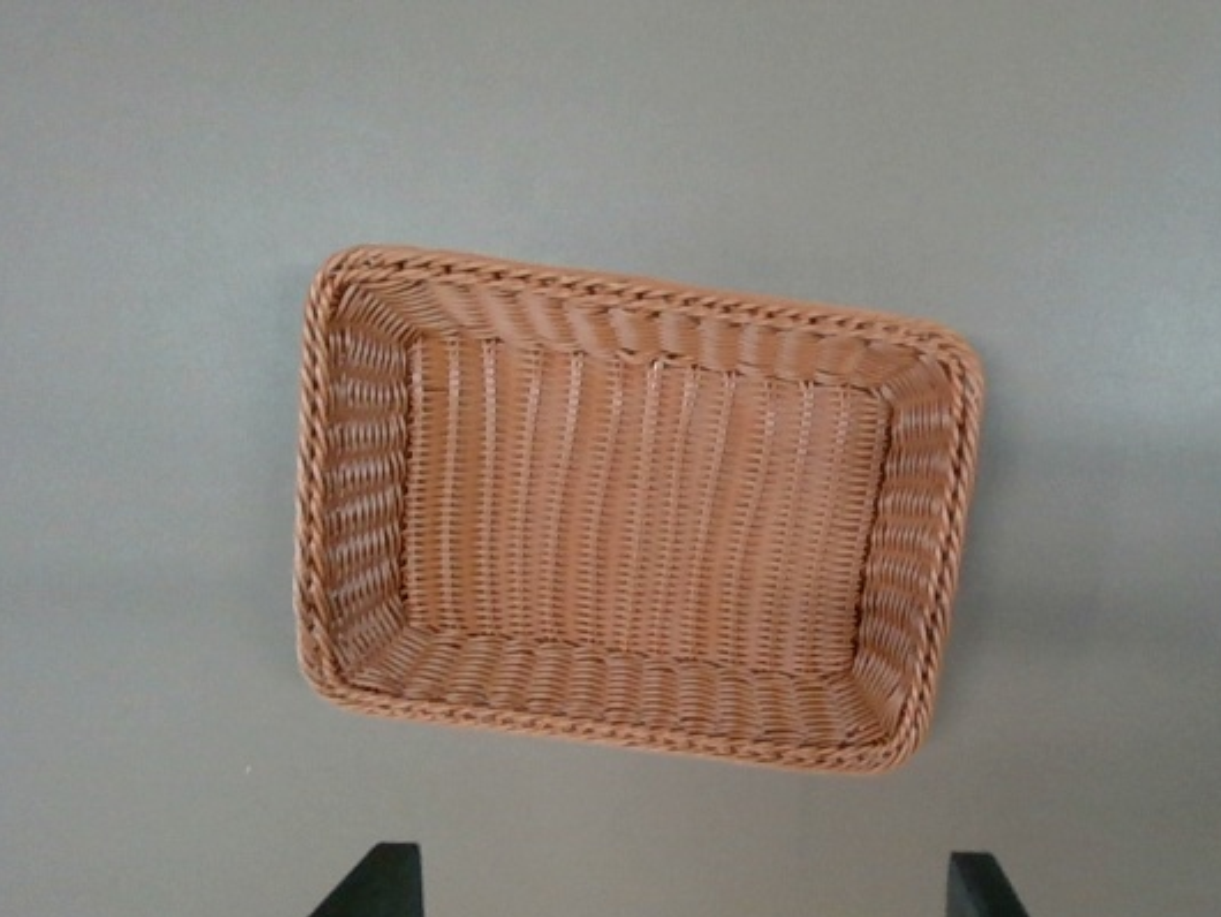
How wide is the brown basket from the gripper's point of view (millimetres)?
=> around 244 millimeters
I need the length of the brown basket. [millimetres]
=> around 345 millimeters
